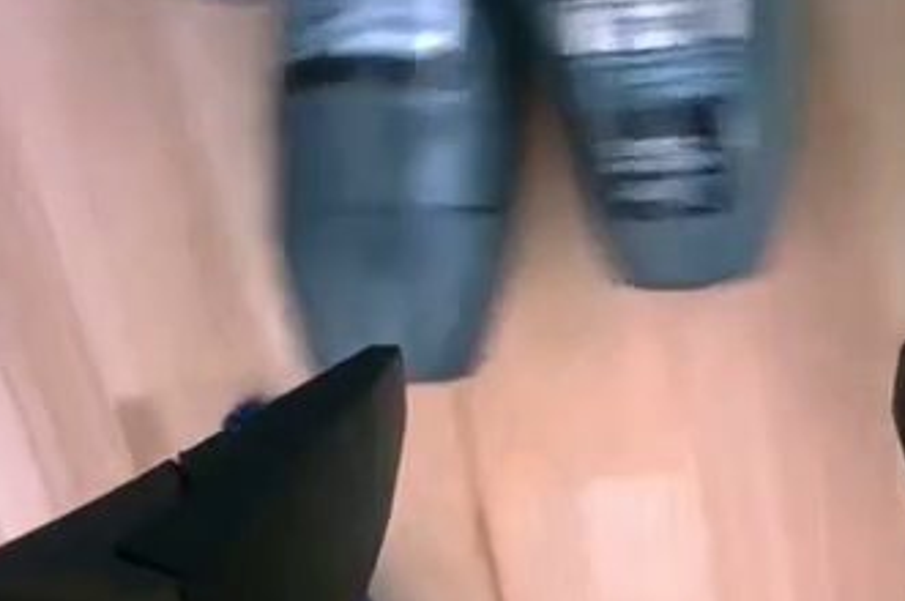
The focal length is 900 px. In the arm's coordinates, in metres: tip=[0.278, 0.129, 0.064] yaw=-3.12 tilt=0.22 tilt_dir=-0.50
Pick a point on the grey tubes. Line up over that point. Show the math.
Grey tubes: at (646, 15)
Spot straight below the gripper: (701, 285)
Gap right in the image ≈ -0.009 m
Gap up in the image ≈ 0.045 m
Image right, in the arm's axes = (cos(yaw), sin(yaw)) = (cos(-3.12), sin(-3.12)) = (-1.000, -0.022)
Image up, in the arm's axes = (-sin(yaw), cos(yaw)) = (0.022, -1.000)
Move = gap right × image right + gap up × image up = -0.009 × (-1.000, -0.022) + 0.045 × (0.022, -1.000) = (0.010, -0.045) m
Goal = tip + move = (0.278, 0.129) + (0.010, -0.045) = (0.288, 0.084) m
Length of the move = √(0.010² + (-0.045)²) = 0.046 m
Already lined up (within 0.02 m)? 0.046 ≥ 0.02, so no
